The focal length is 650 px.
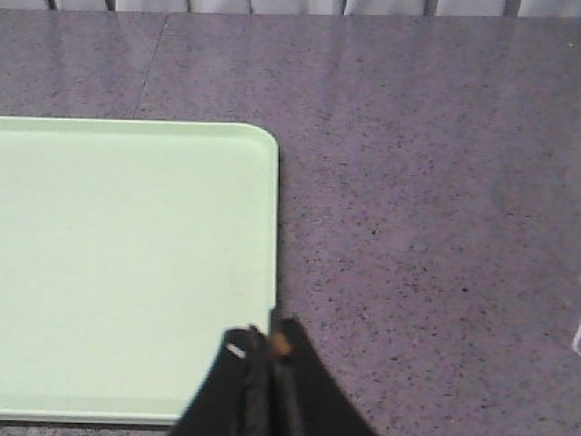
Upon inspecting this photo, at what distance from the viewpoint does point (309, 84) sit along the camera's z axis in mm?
586

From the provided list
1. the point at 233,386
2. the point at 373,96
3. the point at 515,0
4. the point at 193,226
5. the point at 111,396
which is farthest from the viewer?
the point at 515,0

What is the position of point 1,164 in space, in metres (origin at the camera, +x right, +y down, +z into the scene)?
(-0.212, -0.039, 0.472)

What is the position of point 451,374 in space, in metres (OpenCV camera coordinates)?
(0.083, 0.081, 0.353)

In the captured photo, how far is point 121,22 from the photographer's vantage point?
2.217ft

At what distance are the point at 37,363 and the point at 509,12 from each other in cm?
59.6

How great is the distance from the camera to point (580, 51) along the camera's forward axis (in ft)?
2.125

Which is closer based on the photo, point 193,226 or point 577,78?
point 193,226

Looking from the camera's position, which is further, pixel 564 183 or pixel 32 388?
pixel 564 183

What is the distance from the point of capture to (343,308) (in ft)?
1.258

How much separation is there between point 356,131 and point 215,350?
242 mm

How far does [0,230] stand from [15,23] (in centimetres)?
33.4

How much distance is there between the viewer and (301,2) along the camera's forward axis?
694mm

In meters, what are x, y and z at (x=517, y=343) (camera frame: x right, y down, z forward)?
(0.123, 0.068, 0.370)

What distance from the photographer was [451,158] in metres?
0.505

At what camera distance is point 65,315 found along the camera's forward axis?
0.370 m

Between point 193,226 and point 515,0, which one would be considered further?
point 515,0

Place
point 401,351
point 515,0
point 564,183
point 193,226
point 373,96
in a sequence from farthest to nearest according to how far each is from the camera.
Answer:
point 515,0
point 373,96
point 564,183
point 193,226
point 401,351

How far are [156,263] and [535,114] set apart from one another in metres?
0.343

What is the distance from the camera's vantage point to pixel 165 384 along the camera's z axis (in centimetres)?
33.7

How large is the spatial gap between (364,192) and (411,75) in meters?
0.186

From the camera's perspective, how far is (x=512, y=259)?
0.422m

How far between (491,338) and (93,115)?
1.155ft
